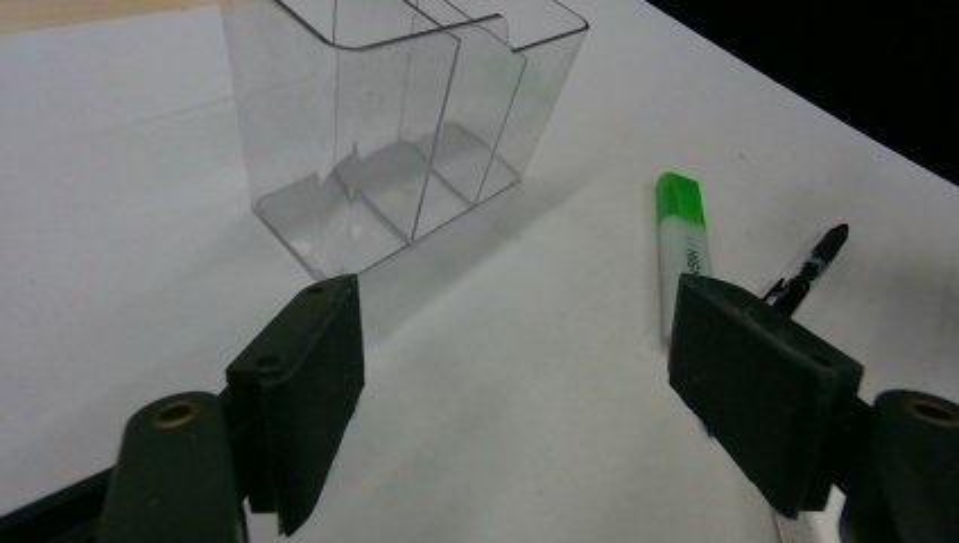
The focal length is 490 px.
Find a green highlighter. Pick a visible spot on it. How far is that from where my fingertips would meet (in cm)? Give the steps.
Where the fingertips would meet: pixel (521, 304), depth ≈ 11.4 cm
Green highlighter: pixel (684, 247), depth ≈ 24.4 cm
Ahead = object depth - fingertip depth = 24.4 - 11.4 = 13.0 cm
Right of the fingertips ≈ 9.2 cm
Down from the fingertips ≈ -2.0 cm
Straight-line distance = sqrt(ahead^2 + right^2 + down^2) = sqrt(13.0^2 + 9.2^2 + (-2.0)^2) = 16.1 cm
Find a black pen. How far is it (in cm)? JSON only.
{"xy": [788, 292], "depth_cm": 25.1}
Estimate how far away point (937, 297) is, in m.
0.299
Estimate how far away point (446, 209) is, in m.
0.220
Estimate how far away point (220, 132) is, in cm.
23.2
